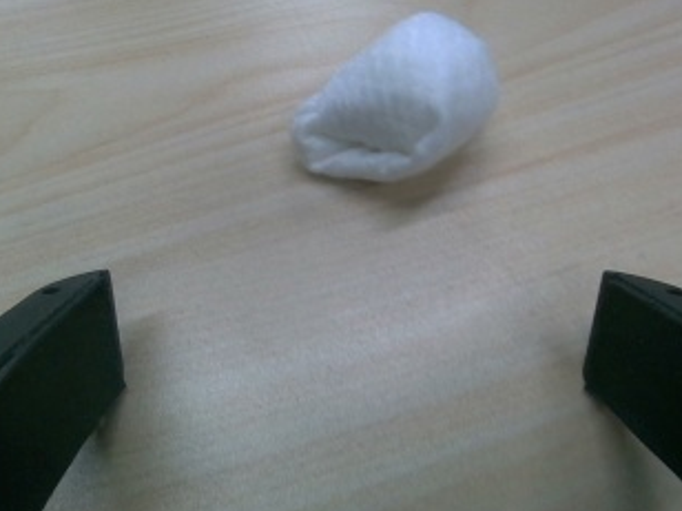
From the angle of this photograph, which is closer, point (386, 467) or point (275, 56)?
point (386, 467)

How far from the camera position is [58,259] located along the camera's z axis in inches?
4.09

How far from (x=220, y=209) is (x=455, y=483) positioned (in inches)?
3.00

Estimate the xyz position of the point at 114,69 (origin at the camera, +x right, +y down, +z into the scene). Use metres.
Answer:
(-0.064, -0.053, 0.131)

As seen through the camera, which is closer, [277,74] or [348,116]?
[348,116]

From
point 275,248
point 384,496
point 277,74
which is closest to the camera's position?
point 384,496

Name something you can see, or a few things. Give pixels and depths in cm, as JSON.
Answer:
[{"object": "white wad", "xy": [399, 98], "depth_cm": 9.9}]

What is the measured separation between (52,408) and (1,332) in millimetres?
12

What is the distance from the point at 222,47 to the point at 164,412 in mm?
102

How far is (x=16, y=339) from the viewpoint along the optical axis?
0.058 metres

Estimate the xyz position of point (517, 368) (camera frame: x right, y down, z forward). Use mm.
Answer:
(35, 23, 100)

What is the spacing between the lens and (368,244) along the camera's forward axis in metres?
0.111

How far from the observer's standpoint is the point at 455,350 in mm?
101

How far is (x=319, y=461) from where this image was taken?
90 millimetres

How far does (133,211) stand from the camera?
111mm

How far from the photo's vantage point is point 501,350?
102mm

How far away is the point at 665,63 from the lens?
144 mm

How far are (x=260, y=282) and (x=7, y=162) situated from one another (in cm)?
7.3
